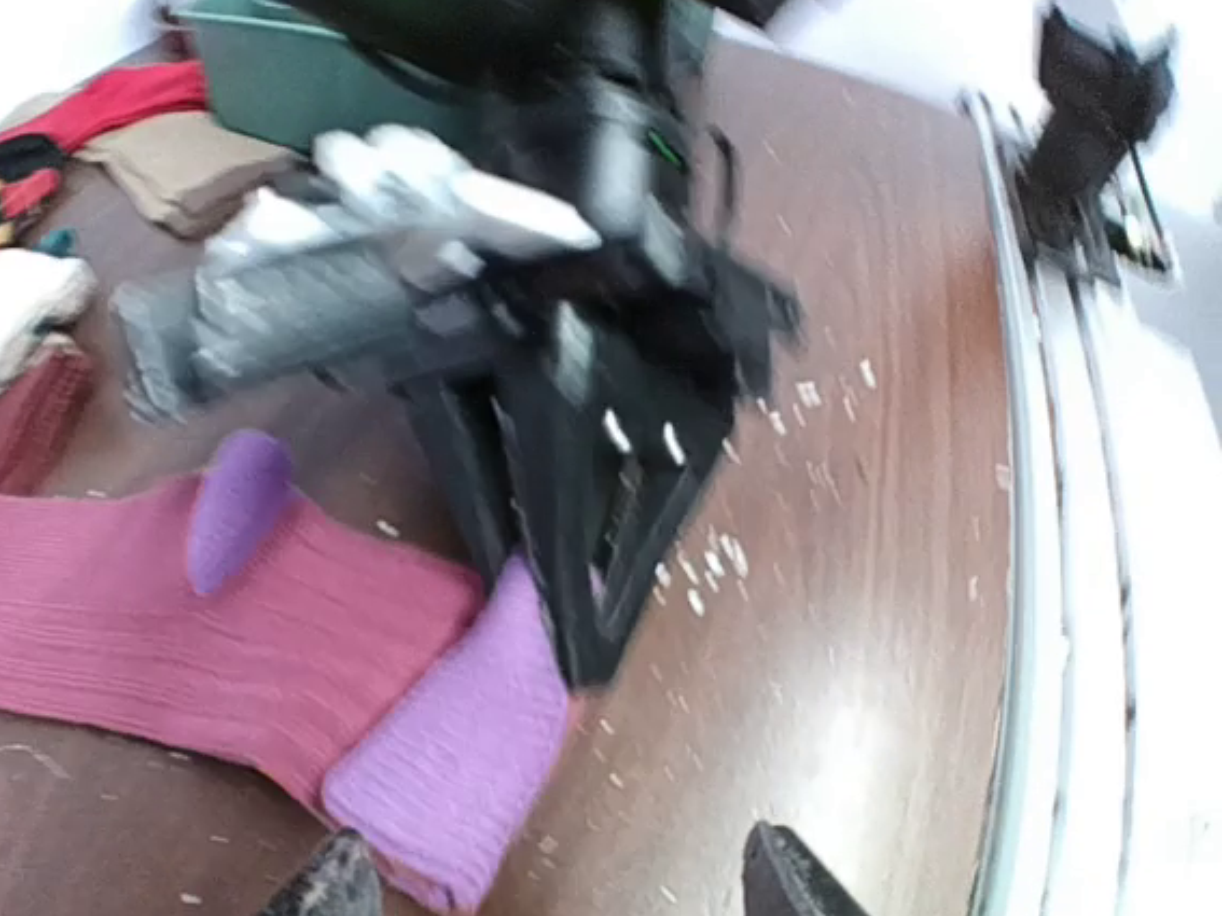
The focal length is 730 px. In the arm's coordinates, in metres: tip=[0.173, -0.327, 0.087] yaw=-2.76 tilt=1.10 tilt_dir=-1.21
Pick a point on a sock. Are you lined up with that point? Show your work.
Sock: pixel (442, 783)
Spot straight below the gripper: (551, 911)
Offset right in the picture ≈ -0.023 m
Offset up in the picture ≈ 0.023 m
Picture right, in the arm's axes = (cos(yaw), sin(yaw)) = (cos(-2.76), sin(-2.76)) = (-0.928, -0.372)
Picture up, in the arm's axes = (-sin(yaw), cos(yaw)) = (0.372, -0.928)
Move = offset right × picture right + offset up × picture up = -0.023 × (-0.928, -0.372) + 0.023 × (0.372, -0.928) = (0.030, -0.013) m
New position = tip + move = (0.173, -0.327) + (0.030, -0.013) = (0.203, -0.340) m
Distance to move = √(0.030² + (-0.013)²) = 0.033 m
Lined up (within 0.02 m)? 0.033 ≥ 0.02, so no
